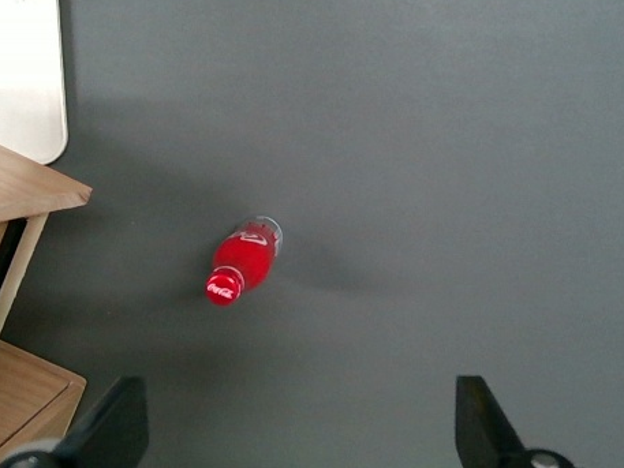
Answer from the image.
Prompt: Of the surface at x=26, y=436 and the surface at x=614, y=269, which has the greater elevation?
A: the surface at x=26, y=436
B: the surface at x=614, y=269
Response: A

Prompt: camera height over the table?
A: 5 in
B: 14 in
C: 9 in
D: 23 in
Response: D

